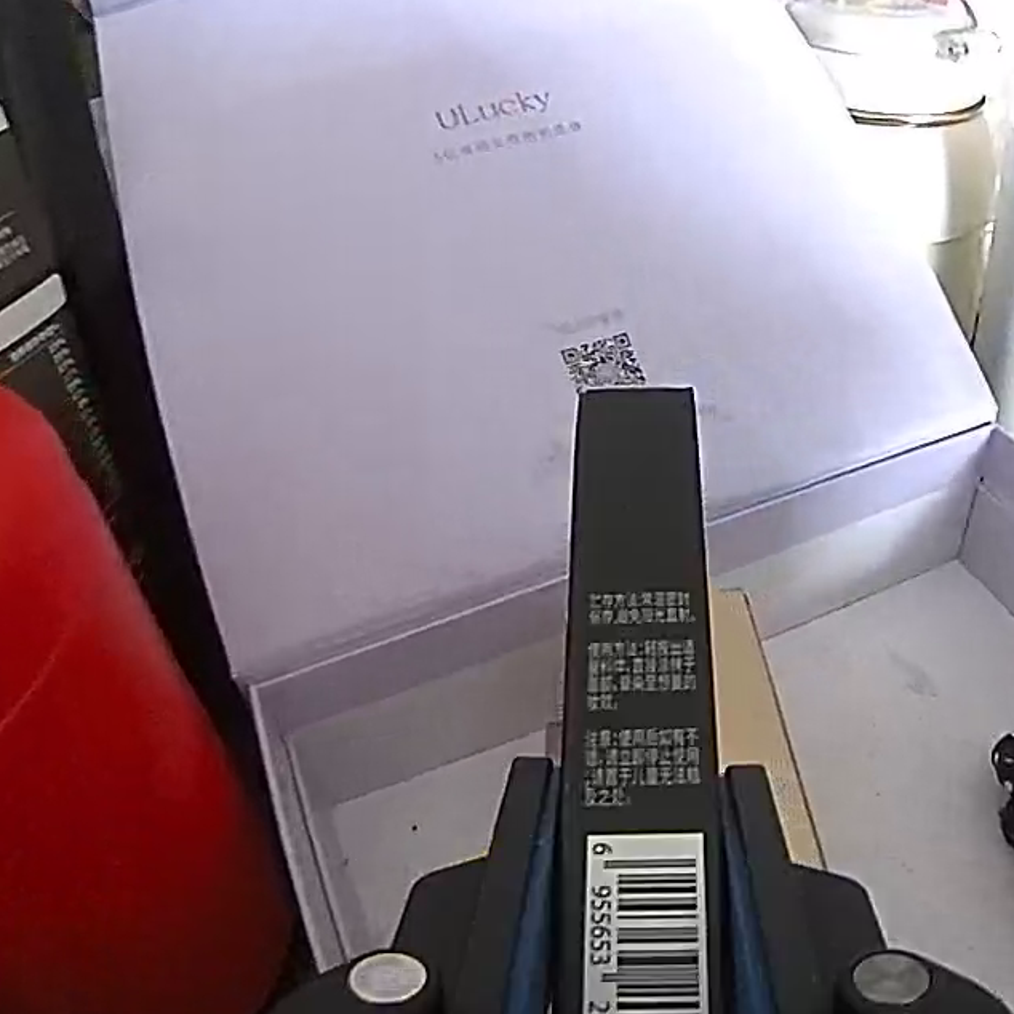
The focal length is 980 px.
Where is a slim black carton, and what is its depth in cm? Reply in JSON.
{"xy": [635, 936], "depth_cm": 9.6}
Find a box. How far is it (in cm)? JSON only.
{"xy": [378, 322], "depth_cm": 24.2}
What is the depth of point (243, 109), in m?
0.250
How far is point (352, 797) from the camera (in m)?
0.253
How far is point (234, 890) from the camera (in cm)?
19.0
